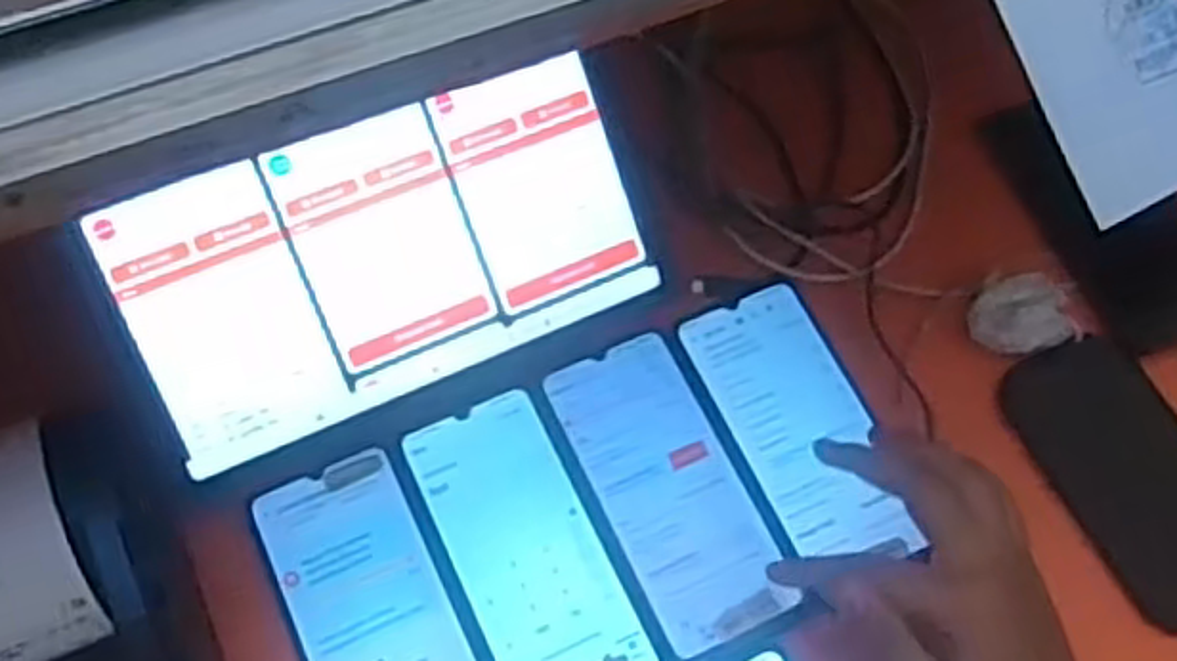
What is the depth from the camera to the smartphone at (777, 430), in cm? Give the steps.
Edge pixels: (737, 299), (875, 549)
True size parallel to the image plane: about 14.6 cm
Apparent size = sqrt((875 - 737)^2 + (549 - 299)^2) = 286 px
Focal length: about 1120 px
Distance = focal length * true size / apparent size = 1120 * 14.6 / 286 = 57.2 cm
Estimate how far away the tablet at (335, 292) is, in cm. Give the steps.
Edge pixels: (137, 350), (612, 149)
True size parallel to the image plane: about 23.5 cm
Apparent size = sqrt((612 - 137)^2 + (350 - 149)^2) = 516 px
Distance = focal length * true size / apparent size = 1120 * 23.5 / 516 = 51.0 cm
